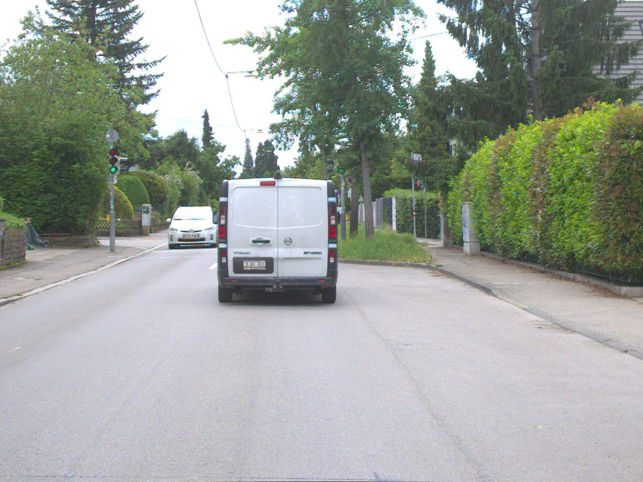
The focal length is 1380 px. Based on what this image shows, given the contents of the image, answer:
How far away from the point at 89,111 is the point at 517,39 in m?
15.2

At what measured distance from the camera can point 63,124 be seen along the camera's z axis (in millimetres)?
47730

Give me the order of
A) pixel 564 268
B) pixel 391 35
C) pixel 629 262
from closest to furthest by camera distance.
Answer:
pixel 629 262 → pixel 564 268 → pixel 391 35

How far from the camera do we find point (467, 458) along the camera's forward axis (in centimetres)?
865

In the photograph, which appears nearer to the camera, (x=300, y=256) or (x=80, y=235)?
(x=300, y=256)

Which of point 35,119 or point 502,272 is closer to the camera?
point 502,272

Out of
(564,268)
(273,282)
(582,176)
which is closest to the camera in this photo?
(273,282)

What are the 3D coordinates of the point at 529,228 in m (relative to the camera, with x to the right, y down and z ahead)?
(4.55, -0.27, 30.19)

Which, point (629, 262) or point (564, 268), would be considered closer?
point (629, 262)

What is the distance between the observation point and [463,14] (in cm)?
4449

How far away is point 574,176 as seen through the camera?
83.9 ft

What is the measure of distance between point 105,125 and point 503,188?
719 inches

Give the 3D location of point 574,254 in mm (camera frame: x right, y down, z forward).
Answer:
(4748, 247, 25892)

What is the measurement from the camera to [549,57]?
146 ft

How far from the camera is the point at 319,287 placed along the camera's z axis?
2021 cm

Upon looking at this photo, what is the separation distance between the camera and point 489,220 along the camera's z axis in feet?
119

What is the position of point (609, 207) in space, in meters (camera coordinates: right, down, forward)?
(4.76, -0.55, 22.77)

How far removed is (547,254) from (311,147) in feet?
118

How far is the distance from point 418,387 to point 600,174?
1162cm

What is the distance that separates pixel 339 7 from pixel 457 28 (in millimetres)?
10076

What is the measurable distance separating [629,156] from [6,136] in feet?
104

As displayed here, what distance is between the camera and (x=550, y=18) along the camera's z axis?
44356 mm

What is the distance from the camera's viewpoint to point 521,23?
45.9m
